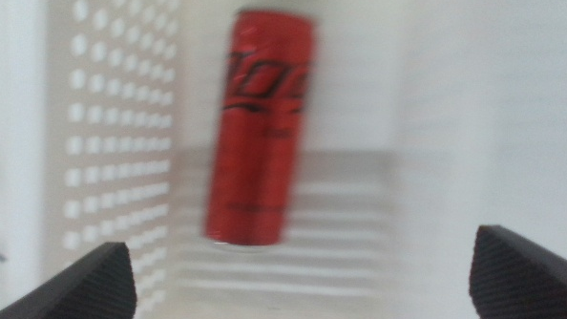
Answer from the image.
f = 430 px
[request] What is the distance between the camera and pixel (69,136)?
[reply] Estimated at 205 millimetres.
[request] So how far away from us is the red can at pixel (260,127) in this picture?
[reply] About 252 millimetres.
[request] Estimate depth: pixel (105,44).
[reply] Roughly 225 millimetres.
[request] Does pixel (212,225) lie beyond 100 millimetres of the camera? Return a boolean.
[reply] true
